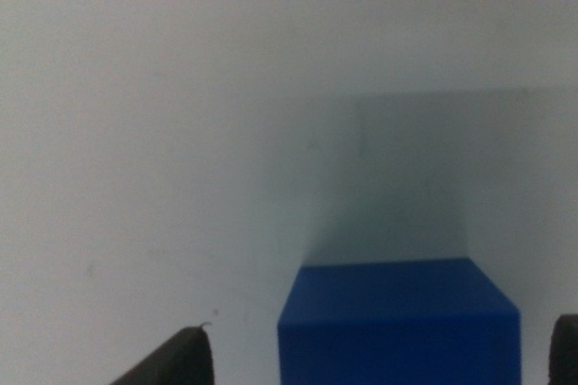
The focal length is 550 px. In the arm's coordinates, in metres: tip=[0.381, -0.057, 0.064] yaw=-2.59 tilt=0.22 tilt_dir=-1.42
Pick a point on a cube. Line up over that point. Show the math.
Cube: at (398, 350)
Going straight down, the gripper lands at: (380, 365)
Offset right in the image ~ 0.003 m
Offset up in the image ~ 0.004 m
Image right, in the arm's axes = (cos(yaw), sin(yaw)) = (cos(-2.59), sin(-2.59)) = (-0.852, -0.524)
Image up, in the arm's axes = (-sin(yaw), cos(yaw)) = (0.524, -0.852)
Move = offset right * image right + offset up * image up = 0.003 * (-0.852, -0.524) + 0.004 * (0.524, -0.852) = (0.000, -0.005) m
New position = tip + move = (0.381, -0.057) + (0.000, -0.005) = (0.381, -0.062) m
Length of the move = sqrt(0.000**2 + (-0.005)**2) = 0.005 m
Lined up already (within 0.02 m)? 0.005 < 0.02, so yes
